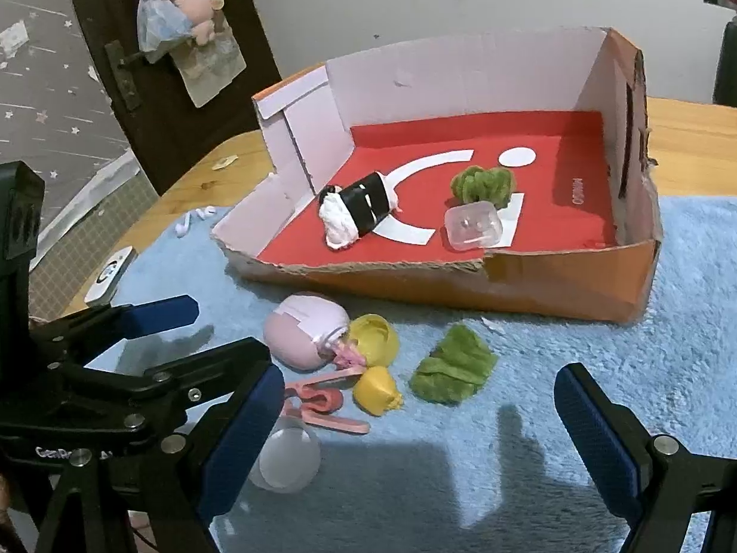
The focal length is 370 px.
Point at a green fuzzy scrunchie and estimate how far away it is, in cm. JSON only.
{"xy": [494, 185], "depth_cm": 24.1}
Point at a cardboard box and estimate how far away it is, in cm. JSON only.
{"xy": [414, 112], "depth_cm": 34.2}
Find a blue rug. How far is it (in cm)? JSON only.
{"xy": [451, 532], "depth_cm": 11.8}
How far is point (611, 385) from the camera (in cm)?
14.4
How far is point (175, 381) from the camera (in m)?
0.10
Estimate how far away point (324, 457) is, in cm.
15.4
